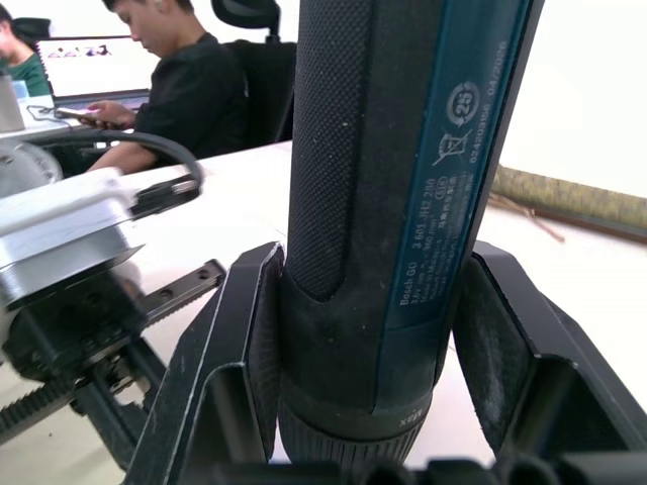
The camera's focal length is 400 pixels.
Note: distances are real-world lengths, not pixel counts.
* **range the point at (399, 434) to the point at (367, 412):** 1.1 centimetres
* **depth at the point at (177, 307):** 18.6 centimetres
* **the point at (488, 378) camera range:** 6.8 centimetres
